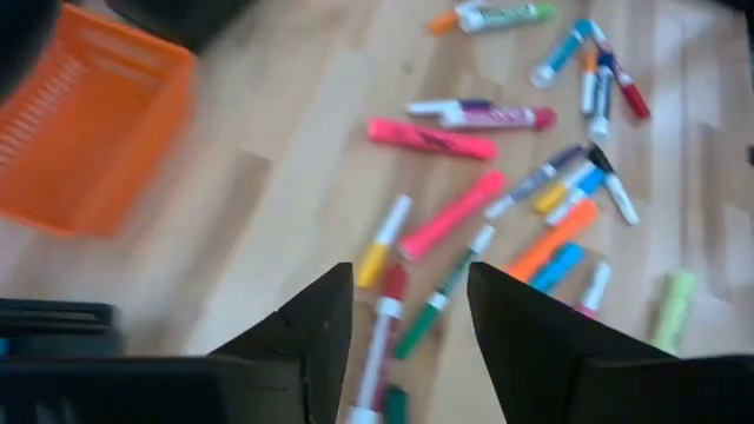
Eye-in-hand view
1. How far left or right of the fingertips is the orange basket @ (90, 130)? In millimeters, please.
left 239 mm
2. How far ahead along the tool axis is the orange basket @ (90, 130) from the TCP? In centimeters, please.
20.6 cm
